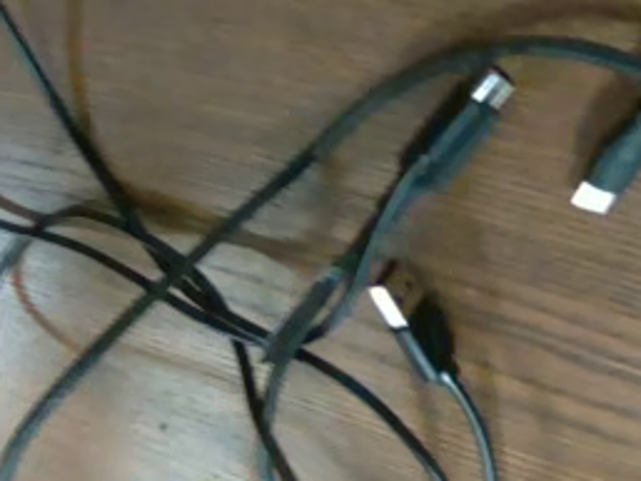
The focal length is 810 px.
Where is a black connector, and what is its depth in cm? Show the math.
Pixel: (412, 315)
Opposite edges: (384, 269), (452, 377)
Span in the image = sqrt((452 - 384)^2 + (377 - 269)^2) = 128 px
Real span ≈ 3.3 cm
Depth = focal length * real span / span in the image = 810 * 3.3 / 128 = 20.9 cm
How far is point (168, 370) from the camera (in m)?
0.256
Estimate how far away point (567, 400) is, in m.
0.208
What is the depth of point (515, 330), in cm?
20.5
